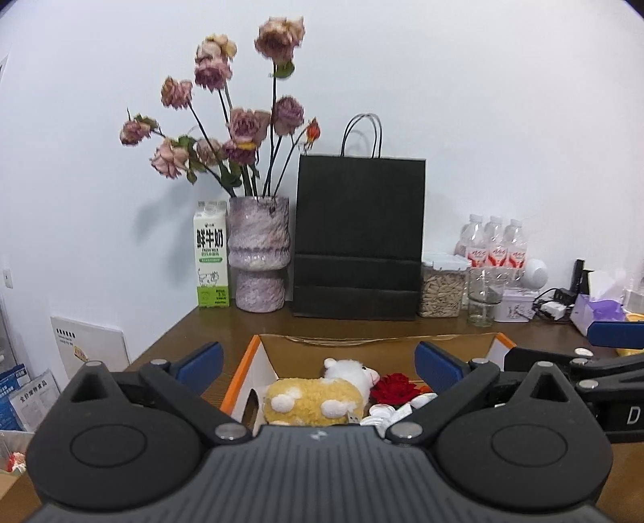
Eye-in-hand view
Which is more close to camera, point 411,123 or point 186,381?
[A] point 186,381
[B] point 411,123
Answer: [A]
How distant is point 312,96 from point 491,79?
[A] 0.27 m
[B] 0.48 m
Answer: [B]
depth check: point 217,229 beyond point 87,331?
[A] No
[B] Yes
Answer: [A]
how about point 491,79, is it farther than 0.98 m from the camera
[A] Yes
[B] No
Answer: [B]
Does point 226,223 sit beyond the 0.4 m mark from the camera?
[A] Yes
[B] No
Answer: [A]
